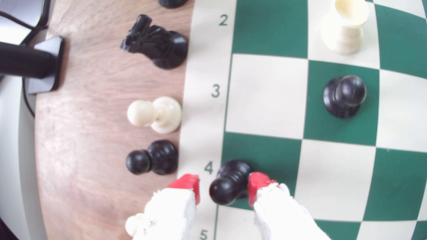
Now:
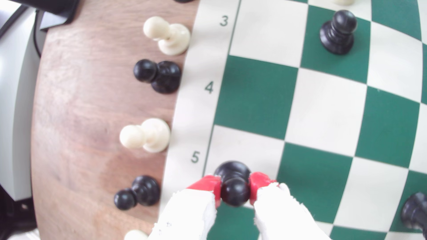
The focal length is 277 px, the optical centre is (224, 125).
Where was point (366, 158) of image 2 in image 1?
[374, 219]
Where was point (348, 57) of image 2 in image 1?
[355, 118]
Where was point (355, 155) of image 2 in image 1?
[363, 219]
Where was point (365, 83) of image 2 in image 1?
[374, 145]
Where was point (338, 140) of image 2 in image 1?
[346, 208]
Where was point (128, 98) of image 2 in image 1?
[128, 177]
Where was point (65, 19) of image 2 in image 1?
[50, 85]
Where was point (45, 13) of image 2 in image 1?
[30, 78]
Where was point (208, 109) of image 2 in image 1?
hidden
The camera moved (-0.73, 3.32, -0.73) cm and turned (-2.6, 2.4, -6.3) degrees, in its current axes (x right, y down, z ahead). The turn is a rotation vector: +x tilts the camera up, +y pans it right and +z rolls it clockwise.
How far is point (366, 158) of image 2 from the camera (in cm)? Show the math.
Match in image 1: (374, 219)
Lens distortion: too large to triangulate
Estimated depth ≈ 12.2 cm
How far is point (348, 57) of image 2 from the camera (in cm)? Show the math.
Match in image 1: (355, 118)
Lens distortion: too large to triangulate
Estimated depth ≈ 12.4 cm
